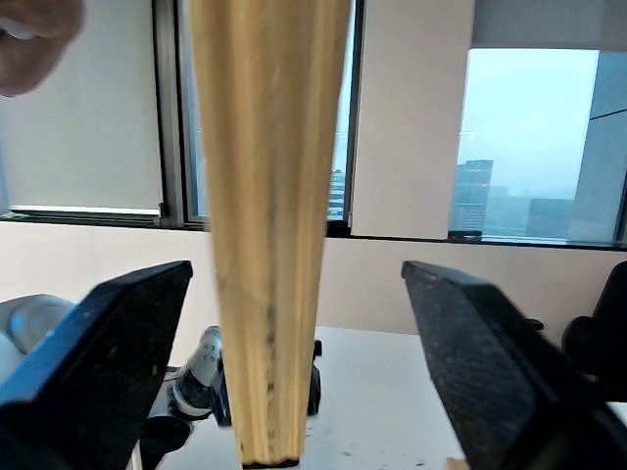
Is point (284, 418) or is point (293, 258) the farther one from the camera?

point (284, 418)

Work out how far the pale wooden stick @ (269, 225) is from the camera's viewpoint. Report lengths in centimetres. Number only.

8.7

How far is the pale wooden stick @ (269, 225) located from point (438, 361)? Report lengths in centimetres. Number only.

6.0

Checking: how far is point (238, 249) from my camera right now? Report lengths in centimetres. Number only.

9.0

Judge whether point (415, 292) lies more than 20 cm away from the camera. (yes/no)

no

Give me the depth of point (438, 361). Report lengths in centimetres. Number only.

8.0

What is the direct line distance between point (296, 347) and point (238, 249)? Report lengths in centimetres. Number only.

4.3

